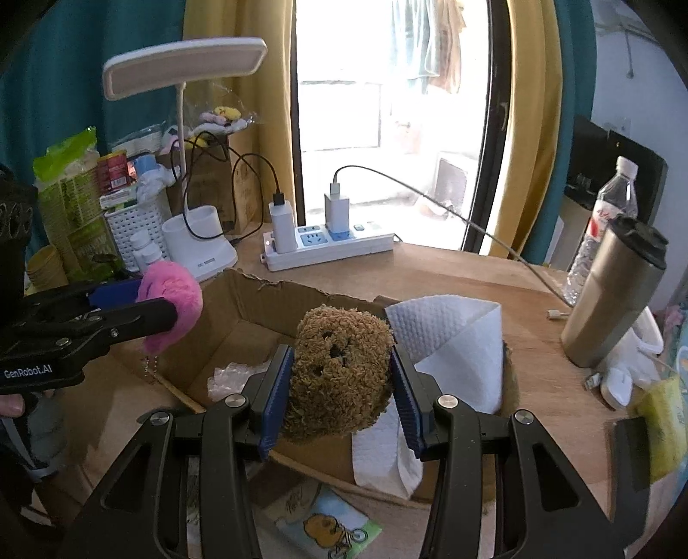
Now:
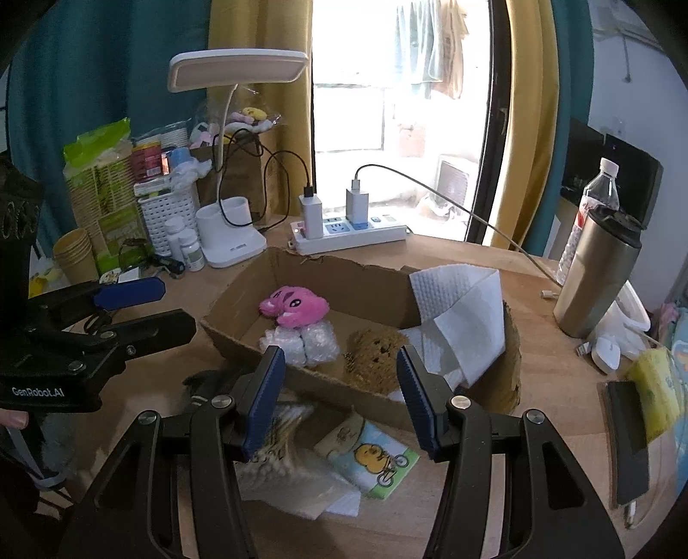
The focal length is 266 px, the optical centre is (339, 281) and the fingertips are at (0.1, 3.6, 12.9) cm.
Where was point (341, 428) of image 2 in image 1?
[291, 494]
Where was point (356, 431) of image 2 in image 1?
[309, 499]
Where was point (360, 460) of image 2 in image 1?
[310, 533]
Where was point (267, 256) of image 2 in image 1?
[223, 278]
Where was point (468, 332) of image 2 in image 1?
[457, 380]
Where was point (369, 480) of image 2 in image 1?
[319, 554]
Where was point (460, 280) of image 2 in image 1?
[449, 316]
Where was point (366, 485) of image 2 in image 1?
[315, 558]
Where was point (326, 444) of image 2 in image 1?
[275, 509]
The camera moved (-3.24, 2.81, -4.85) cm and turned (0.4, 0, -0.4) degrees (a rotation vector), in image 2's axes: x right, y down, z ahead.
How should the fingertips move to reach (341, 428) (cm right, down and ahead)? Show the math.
Match in image 1: (291, 494)
Lens distortion: too large to triangulate
Estimated depth ≈ 17.6 cm
Right of the camera ≈ 0.1 cm
Down from the camera ≈ 10.9 cm
From the fingertips = (right, down, depth) − fingertips = (0.1, 10.9, 17.6) − (0.1, 3.6, 12.9) = (0.0, 7.3, 4.7) cm
Between the fingers? no
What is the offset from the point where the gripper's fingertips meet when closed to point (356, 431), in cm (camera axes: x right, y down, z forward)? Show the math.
Match in image 1: (309, 499)
Lens distortion: too large to triangulate
Estimated depth ≈ 17.4 cm
Right of the camera ≈ 1.3 cm
Down from the camera ≈ 11.2 cm
From the fingertips = (right, down, depth) − fingertips = (1.3, 11.2, 17.4) − (0.1, 3.6, 12.9) = (1.2, 7.6, 4.5) cm
Between the fingers? no
